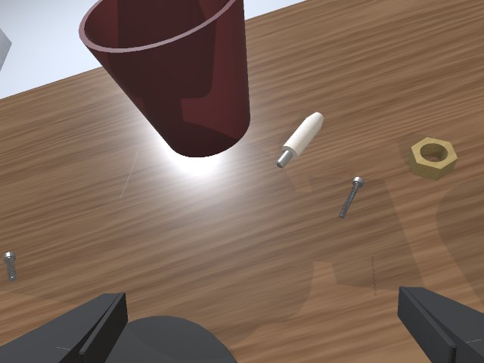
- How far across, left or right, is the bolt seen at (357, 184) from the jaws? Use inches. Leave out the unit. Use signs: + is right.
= 2.1
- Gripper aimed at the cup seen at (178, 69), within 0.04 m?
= no
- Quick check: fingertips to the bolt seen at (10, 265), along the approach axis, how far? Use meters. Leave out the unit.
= 0.080
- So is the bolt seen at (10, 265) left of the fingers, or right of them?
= left
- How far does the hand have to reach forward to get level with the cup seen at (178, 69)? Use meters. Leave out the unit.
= 0.065
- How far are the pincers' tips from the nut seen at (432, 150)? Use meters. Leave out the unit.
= 0.133
